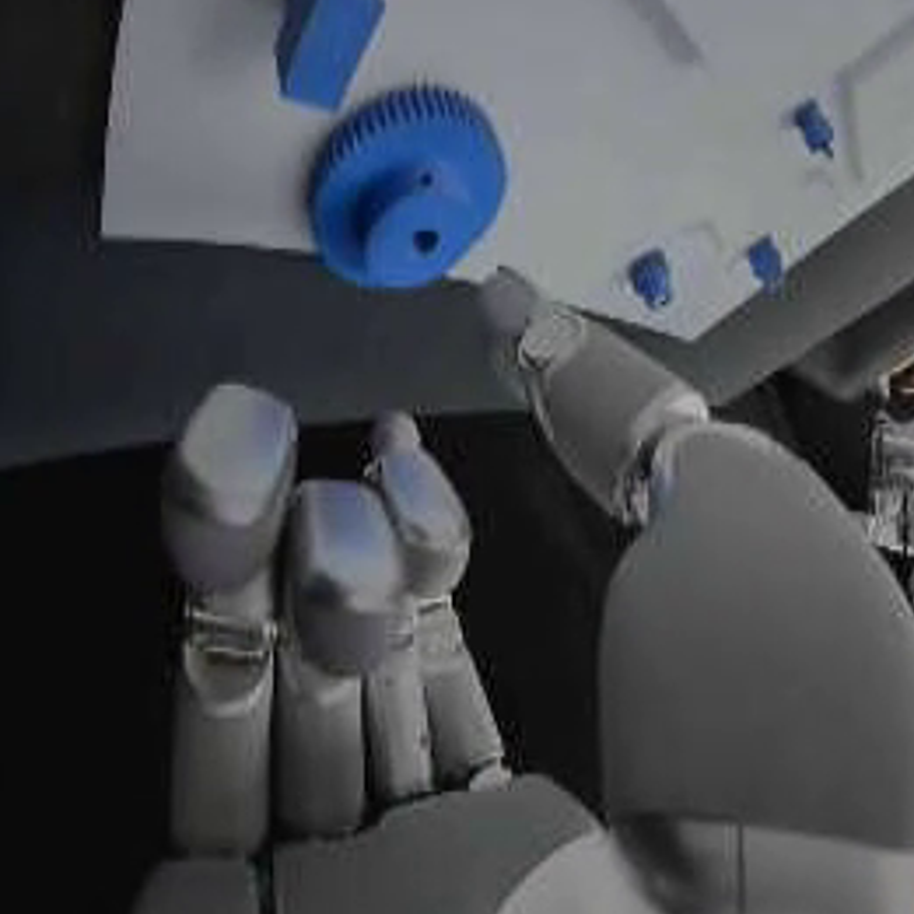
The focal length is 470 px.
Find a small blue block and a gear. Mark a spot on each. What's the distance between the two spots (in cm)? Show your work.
Small blue block: pixel (327, 15), depth ≈ 6.0 cm
Gear: pixel (411, 187), depth ≈ 11.8 cm
Difference in the image plane ≈ 0.5 cm
Depth difference = 11.8 - 6.0 = 5.8 cm
Distance = √(difference in the image plane² + depth difference²) = √(0.5² + 5.8²) = 5.8 cm
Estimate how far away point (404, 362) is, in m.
0.229
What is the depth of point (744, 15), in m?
0.108
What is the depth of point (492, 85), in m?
0.115
